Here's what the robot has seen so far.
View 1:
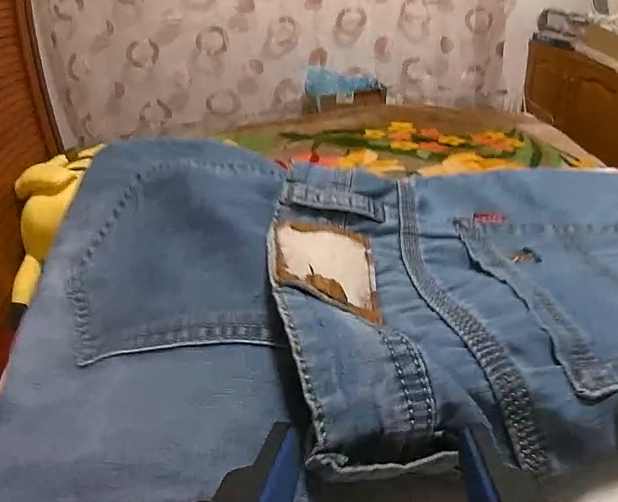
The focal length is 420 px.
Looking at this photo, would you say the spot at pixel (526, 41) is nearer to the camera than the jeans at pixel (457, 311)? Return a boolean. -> False
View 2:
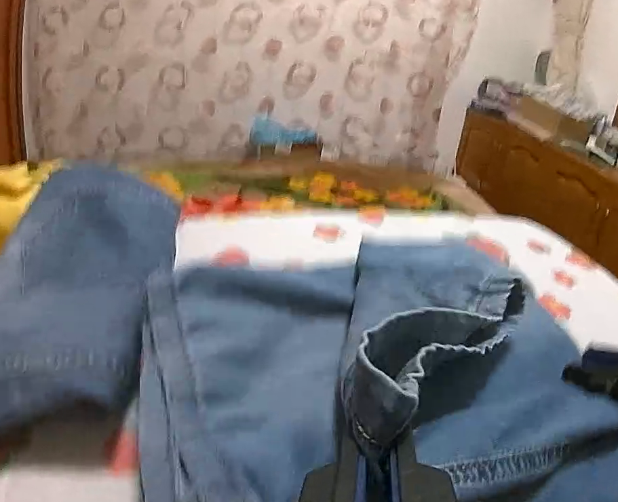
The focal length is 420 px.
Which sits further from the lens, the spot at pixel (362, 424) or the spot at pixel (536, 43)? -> spot at pixel (536, 43)
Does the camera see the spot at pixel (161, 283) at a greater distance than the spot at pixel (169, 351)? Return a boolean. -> True
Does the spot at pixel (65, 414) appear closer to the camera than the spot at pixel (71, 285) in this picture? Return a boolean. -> True
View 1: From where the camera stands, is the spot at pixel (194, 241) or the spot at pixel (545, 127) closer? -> spot at pixel (194, 241)
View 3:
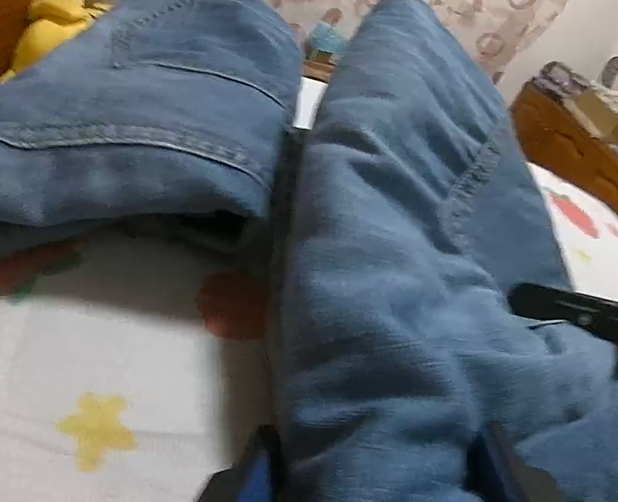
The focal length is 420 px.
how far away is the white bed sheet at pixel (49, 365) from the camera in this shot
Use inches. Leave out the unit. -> 4.5
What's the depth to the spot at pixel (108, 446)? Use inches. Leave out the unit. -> 4.0
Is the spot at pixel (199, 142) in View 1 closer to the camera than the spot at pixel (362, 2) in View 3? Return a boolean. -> True
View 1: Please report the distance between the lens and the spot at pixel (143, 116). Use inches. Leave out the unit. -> 68.8
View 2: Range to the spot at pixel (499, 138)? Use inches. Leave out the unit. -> 72.2
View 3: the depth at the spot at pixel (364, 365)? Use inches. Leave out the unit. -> 3.8
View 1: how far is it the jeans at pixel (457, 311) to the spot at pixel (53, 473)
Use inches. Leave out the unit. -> 6.1
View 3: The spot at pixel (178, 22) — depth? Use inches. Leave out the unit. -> 9.4
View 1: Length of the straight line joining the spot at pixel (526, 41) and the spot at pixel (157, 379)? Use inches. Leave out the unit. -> 86.5
